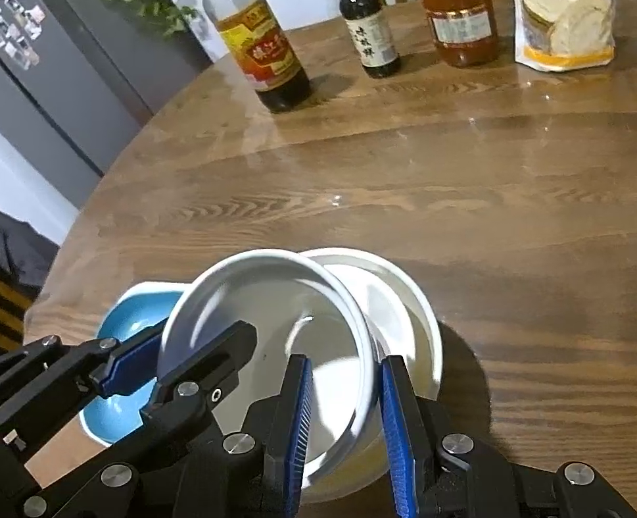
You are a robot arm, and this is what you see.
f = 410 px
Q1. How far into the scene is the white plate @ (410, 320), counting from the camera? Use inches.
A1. 7.6

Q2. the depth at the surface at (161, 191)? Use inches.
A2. 19.2

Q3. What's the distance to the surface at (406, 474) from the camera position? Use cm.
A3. 7.3

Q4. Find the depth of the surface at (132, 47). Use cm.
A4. 114.1

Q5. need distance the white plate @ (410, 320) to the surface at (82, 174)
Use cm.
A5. 176.9

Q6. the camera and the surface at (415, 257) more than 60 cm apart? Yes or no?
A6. no

